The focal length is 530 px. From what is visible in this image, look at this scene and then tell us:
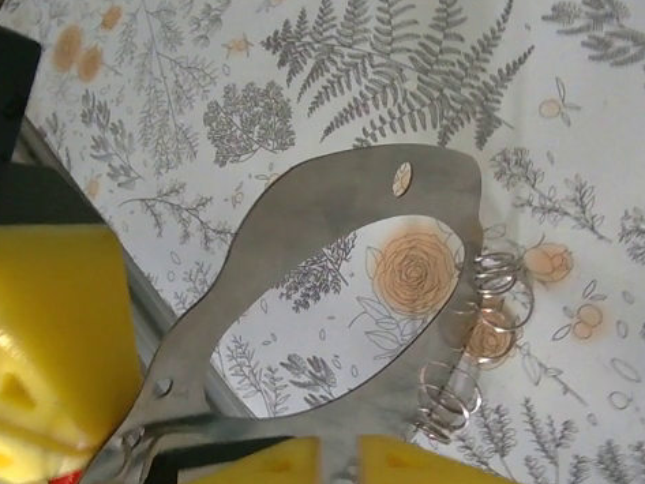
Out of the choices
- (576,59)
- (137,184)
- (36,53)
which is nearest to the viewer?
(36,53)

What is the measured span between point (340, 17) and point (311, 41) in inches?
0.81

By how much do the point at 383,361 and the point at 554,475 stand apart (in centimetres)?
8.2

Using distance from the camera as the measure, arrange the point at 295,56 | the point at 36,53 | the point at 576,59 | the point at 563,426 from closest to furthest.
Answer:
the point at 36,53 → the point at 563,426 → the point at 576,59 → the point at 295,56

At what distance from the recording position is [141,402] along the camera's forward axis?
89 mm

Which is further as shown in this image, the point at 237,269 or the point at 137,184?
the point at 137,184

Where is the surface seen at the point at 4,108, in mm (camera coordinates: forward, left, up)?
(129, 76, 32)

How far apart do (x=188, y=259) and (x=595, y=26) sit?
24.0 cm

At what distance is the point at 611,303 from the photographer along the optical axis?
0.20 metres

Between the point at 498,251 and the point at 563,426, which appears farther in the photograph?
the point at 498,251

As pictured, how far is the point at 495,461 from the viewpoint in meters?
0.21

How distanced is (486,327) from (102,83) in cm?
33.3

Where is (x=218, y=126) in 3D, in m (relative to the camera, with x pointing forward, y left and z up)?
(0.328, 0.063, 0.070)

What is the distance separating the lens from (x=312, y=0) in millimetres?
305

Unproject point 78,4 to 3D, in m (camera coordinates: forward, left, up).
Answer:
(0.443, 0.200, 0.194)

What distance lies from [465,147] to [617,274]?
8.3 centimetres

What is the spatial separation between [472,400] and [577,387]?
41 mm

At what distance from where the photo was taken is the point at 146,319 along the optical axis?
1.086ft

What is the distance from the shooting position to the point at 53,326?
8.2 centimetres

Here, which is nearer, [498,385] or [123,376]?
[123,376]

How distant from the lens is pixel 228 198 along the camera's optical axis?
12.30 inches

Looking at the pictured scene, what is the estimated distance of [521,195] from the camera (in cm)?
22.2

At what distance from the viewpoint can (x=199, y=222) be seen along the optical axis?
32.1 centimetres
